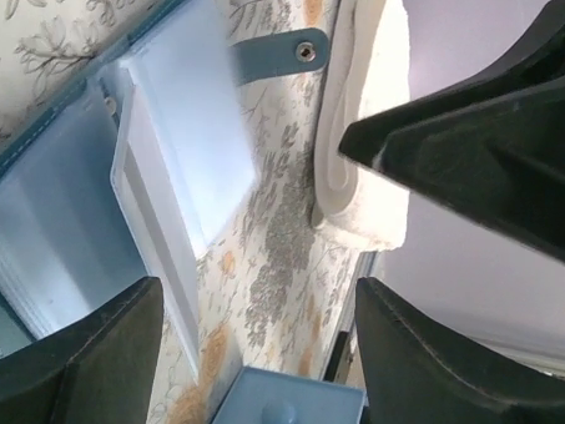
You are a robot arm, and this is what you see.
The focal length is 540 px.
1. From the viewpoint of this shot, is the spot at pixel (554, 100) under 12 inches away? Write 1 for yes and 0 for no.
1
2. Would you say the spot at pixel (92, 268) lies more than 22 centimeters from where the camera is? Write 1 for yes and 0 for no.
0
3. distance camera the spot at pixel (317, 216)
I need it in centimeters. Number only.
42.5
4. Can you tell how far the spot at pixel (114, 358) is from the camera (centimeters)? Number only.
9.8
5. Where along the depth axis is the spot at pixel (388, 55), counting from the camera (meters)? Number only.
0.425
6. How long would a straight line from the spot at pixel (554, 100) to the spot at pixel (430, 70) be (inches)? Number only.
17.3
